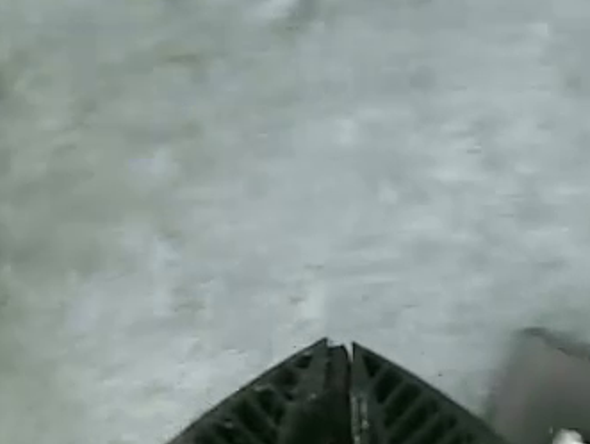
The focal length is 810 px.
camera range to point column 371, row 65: 8 inches
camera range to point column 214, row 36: 8 inches
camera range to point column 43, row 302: 9 inches
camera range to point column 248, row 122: 9 inches
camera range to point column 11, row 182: 9 inches
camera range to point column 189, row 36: 8 inches
